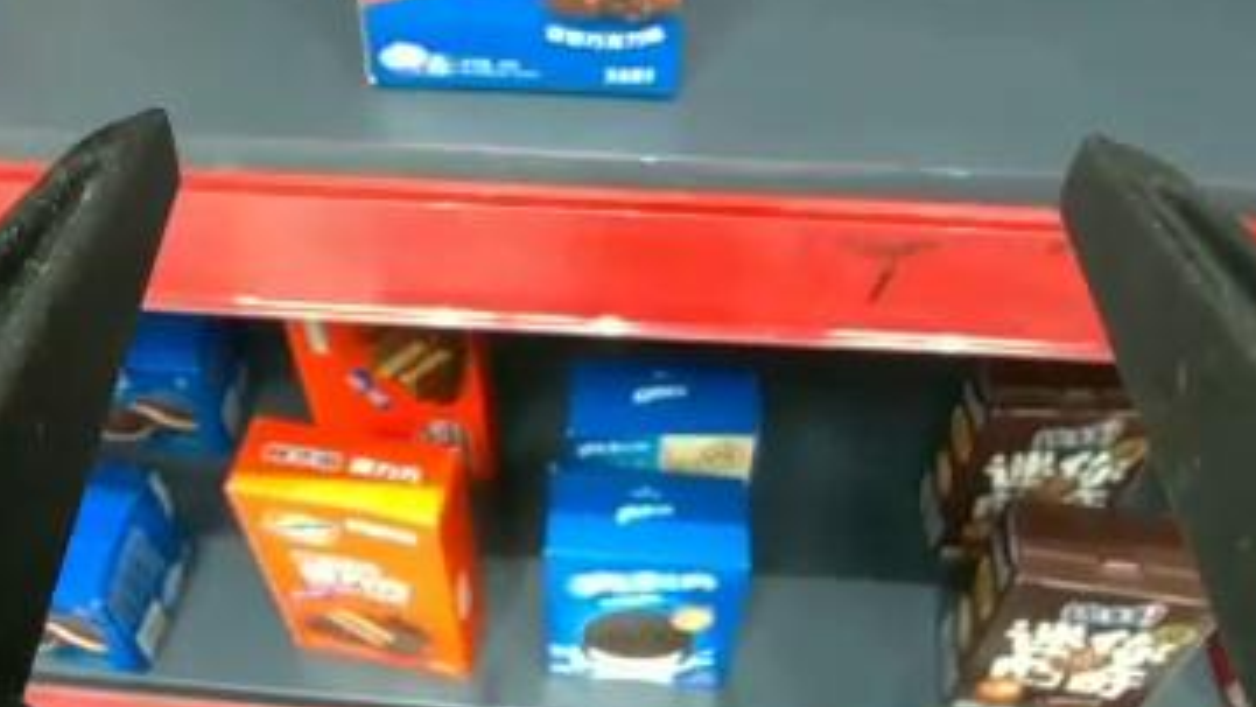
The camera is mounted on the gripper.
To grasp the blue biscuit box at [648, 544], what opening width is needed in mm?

97 millimeters

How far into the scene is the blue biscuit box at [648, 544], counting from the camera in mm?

555 millimeters

